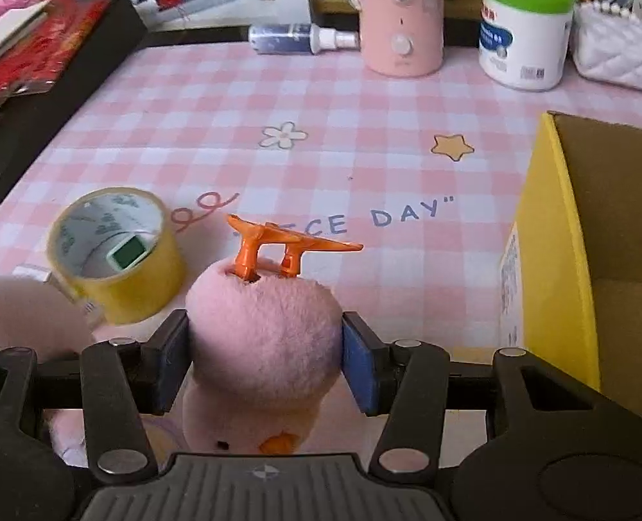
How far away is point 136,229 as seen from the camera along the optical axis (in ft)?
1.07

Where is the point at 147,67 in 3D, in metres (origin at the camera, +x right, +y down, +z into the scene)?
(-0.201, -0.225, 0.504)

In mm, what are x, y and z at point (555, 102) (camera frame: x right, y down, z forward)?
(232, -145, 408)

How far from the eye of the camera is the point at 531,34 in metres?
0.37

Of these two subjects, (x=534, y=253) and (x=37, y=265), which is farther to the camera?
(x=37, y=265)

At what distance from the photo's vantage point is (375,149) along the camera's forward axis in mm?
375

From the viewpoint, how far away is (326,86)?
0.44 metres

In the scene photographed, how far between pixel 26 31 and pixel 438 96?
49.0cm

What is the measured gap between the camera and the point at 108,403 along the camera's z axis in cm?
7.1

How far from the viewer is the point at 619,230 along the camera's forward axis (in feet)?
0.79

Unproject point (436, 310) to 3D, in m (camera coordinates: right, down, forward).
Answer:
(0.068, 0.030, 0.279)

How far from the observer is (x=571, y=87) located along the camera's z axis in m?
0.42

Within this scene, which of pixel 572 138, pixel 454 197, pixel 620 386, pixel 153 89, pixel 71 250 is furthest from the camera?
pixel 153 89

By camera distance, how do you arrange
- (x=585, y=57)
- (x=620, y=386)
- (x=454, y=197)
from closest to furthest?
(x=620, y=386) → (x=454, y=197) → (x=585, y=57)

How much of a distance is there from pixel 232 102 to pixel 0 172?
0.24m

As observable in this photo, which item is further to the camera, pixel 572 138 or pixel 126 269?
pixel 126 269

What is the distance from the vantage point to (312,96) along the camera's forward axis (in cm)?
43.0

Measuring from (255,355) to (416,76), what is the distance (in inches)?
15.48

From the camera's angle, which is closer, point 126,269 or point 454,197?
point 126,269

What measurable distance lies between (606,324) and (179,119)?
393 millimetres

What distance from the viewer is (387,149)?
1.227ft

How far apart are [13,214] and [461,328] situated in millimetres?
367

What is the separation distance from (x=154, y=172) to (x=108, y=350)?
0.32 meters
